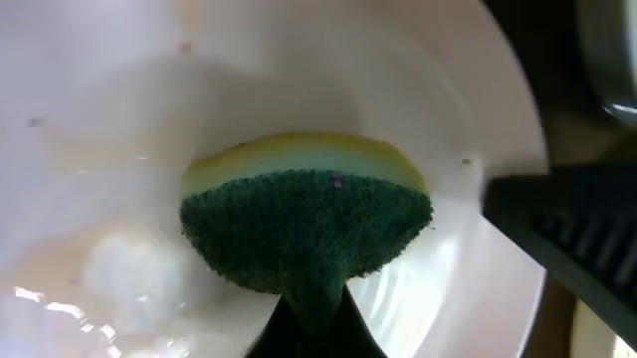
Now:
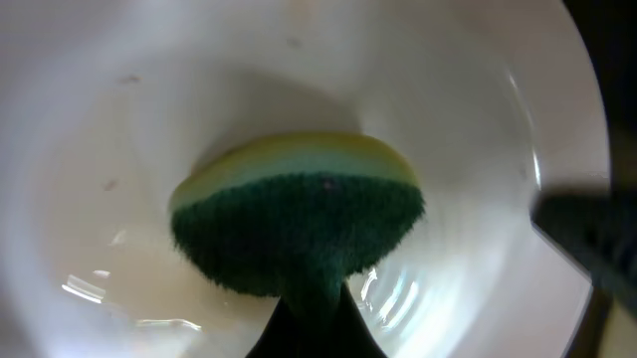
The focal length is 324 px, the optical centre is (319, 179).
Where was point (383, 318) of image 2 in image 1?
hidden
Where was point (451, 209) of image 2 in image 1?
hidden
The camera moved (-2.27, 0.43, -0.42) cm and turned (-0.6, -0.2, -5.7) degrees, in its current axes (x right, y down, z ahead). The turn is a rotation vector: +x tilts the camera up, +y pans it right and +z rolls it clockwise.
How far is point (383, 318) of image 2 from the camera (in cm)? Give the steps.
Match in image 1: hidden, so can't triangulate
Depth by eye ~ 11.2 cm
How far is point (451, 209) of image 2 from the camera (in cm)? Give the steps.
Match in image 1: hidden, so can't triangulate
Depth by eye ~ 11.1 cm
